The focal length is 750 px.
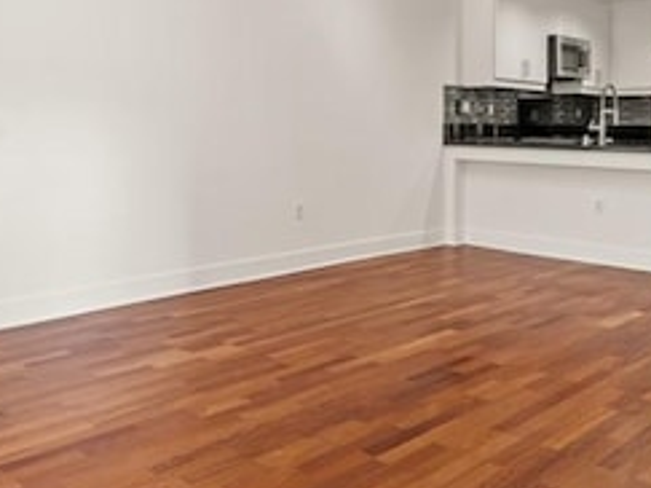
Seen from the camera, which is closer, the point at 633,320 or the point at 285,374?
the point at 285,374

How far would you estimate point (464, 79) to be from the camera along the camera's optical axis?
7.01 metres

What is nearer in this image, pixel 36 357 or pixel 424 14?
pixel 36 357

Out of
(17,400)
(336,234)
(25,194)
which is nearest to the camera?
(17,400)

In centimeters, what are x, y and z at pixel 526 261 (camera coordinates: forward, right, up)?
(629, 153, -8)

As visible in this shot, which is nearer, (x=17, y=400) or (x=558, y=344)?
(x=17, y=400)

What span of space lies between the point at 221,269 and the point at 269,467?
2.50m

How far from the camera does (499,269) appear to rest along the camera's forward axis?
5.90 meters

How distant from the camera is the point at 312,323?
166 inches

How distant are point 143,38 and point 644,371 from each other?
3.06m

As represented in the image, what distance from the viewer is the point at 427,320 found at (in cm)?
438

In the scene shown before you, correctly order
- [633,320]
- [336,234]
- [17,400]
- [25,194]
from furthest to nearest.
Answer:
[336,234], [633,320], [25,194], [17,400]

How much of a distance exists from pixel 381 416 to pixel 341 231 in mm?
2963

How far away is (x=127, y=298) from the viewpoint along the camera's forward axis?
4376 millimetres

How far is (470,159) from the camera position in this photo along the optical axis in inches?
271

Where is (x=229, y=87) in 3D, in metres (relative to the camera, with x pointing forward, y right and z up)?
(4.82, -0.65, 1.04)

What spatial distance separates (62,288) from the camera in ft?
13.3

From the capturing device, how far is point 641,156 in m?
5.86

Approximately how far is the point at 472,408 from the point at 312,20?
3228mm

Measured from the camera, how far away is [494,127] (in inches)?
294

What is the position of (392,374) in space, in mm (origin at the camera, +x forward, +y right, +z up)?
(3477, 263, -535)

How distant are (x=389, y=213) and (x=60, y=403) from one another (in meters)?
3.86

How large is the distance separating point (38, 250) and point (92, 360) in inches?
33.3
